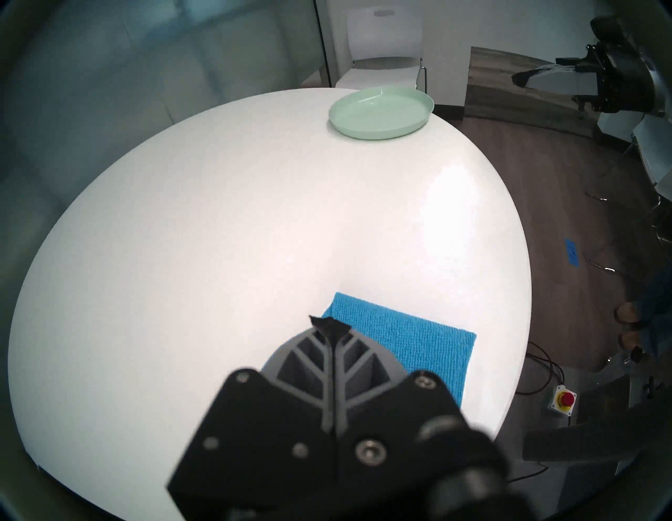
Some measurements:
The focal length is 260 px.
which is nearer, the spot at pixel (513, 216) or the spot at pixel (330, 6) The spot at pixel (513, 216).
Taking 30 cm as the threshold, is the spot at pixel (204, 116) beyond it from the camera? Yes.
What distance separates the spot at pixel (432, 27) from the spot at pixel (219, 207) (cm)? 186.4 cm.
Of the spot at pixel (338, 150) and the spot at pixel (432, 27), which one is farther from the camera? The spot at pixel (432, 27).
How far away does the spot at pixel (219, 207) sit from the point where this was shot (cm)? 36.4 cm.
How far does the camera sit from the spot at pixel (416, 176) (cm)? 33.1 cm.
